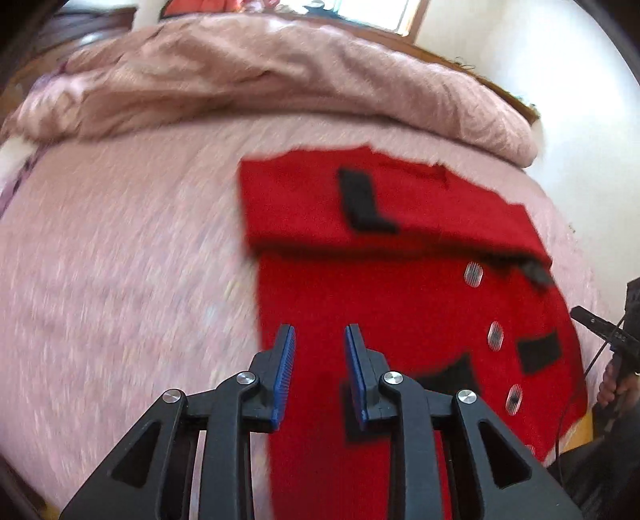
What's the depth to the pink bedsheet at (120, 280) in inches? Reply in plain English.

Looks like 6.2 inches.

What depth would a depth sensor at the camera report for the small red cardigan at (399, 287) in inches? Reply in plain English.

The camera is 7.8 inches from the small red cardigan at (399, 287).

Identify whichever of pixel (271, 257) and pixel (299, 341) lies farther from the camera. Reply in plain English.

I think pixel (271, 257).

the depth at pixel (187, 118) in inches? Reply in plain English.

Estimated at 13.0 inches.

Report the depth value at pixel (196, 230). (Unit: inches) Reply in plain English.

The depth is 8.1 inches.

